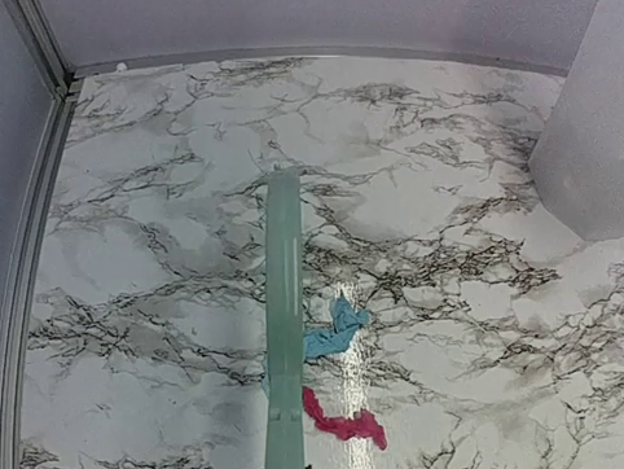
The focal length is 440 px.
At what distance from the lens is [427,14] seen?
52.5 cm

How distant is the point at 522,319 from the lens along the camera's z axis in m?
0.39

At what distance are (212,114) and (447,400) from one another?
39.1 cm

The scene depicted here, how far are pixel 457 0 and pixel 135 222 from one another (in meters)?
0.48

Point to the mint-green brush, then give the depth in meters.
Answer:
[281,336], 0.136 meters

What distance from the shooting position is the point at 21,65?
451 millimetres

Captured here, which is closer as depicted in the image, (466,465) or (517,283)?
(466,465)

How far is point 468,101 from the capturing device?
525mm

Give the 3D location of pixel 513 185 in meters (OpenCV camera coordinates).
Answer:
(0.232, -0.058, 0.467)

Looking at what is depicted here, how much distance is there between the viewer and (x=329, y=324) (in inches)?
15.00

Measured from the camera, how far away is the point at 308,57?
54.1cm

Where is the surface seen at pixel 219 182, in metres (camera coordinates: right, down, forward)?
(-0.095, -0.055, 0.443)

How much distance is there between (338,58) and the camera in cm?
54.3

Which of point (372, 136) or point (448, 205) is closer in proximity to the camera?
point (448, 205)

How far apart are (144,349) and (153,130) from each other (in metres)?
0.25

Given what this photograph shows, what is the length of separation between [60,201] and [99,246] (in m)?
0.08

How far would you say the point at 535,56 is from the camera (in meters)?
0.58

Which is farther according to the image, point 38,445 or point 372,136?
point 372,136
